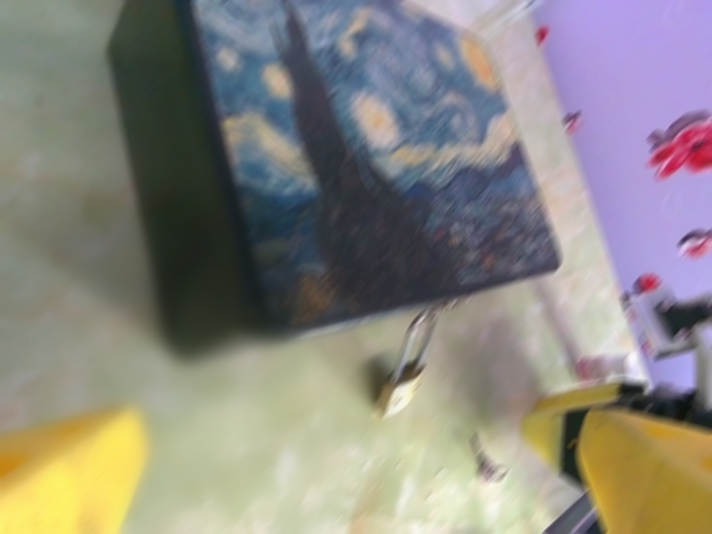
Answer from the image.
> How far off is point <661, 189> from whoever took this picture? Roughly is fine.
From where the picture was taken, point <661, 189> is about 0.64m away.
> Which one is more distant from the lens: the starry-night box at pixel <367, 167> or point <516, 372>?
Comparing point <516, 372> and the starry-night box at pixel <367, 167>, the more distant object is point <516, 372>.
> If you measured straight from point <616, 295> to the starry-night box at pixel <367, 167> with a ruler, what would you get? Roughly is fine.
Straight-line distance, point <616, 295> to the starry-night box at pixel <367, 167>: 0.55m.
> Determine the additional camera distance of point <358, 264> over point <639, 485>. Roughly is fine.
Point <358, 264> is farther from the camera than point <639, 485> by 0.10m.
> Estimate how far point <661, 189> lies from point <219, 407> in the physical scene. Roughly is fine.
A straight line from point <219, 407> to point <661, 189> would be 0.70m long.
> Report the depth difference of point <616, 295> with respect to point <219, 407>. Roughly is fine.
Compared with point <219, 407>, point <616, 295> is farther from the lens by 0.40m.
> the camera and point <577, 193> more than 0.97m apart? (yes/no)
No.
